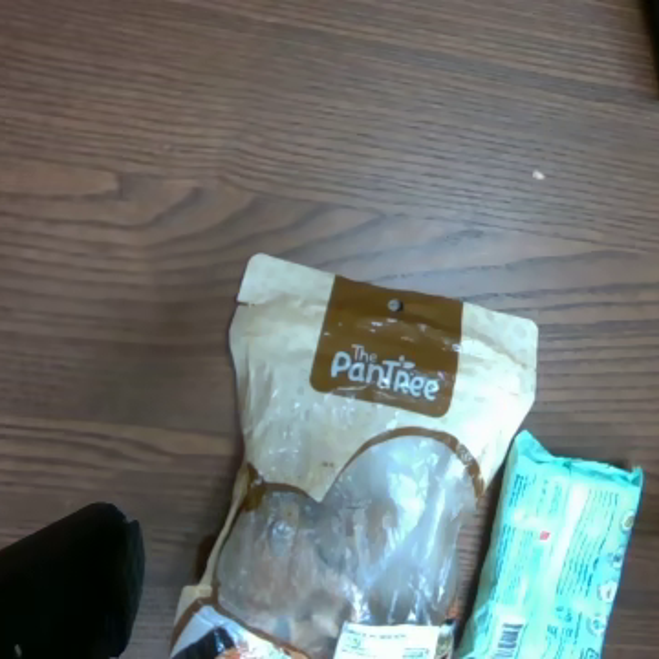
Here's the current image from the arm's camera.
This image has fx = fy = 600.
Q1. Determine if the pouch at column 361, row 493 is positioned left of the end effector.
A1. Yes

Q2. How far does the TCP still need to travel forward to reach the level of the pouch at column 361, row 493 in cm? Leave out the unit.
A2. 14.7

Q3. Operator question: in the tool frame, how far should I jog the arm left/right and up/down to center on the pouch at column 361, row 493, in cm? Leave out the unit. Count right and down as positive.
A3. -2.6, 12.0

